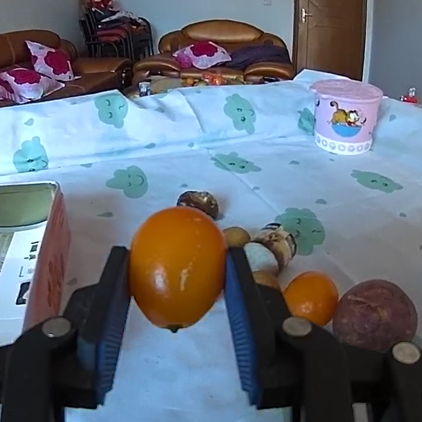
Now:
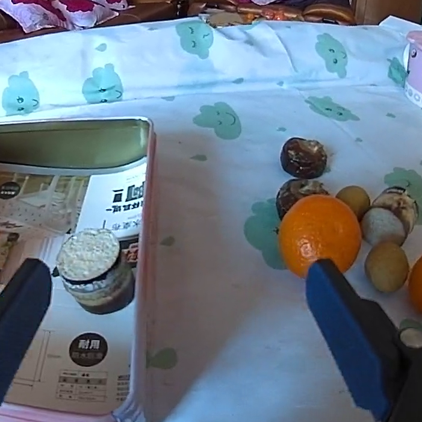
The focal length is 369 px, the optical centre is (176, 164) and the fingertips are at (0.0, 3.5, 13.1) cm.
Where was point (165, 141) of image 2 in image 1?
[79, 201]
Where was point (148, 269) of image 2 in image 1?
[47, 303]
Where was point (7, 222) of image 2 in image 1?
out of view
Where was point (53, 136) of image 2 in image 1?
out of view
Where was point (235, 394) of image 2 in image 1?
[116, 396]
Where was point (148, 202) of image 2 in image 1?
[46, 250]
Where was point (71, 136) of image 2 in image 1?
out of view
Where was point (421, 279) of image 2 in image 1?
[291, 299]
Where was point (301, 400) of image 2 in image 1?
[171, 403]
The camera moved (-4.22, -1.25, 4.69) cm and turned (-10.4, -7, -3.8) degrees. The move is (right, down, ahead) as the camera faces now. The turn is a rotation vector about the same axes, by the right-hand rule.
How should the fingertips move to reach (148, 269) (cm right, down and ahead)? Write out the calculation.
Match in image 1: (47, 303)
Lens distortion: too large to triangulate
Estimated depth ≈ 15.8 cm
Right of the camera ≈ -1.3 cm
Down from the camera ≈ 4.7 cm
From the fingertips = (right, down, depth) - fingertips = (-1.3, 4.7, 15.8) - (0.0, 3.5, 13.1) = (-1.3, 1.2, 2.7) cm
Would closing now pinch that exact spot? no
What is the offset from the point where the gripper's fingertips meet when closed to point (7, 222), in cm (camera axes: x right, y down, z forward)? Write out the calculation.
Match in image 1: out of view, so can't triangulate
Estimated depth ≈ 22.8 cm
Right of the camera ≈ -11.4 cm
Down from the camera ≈ 3.9 cm
From the fingertips = (right, down, depth) - fingertips = (-11.4, 3.9, 22.8) - (0.0, 3.5, 13.1) = (-11.4, 0.4, 9.7) cm
Would closing now pinch that exact spot? no
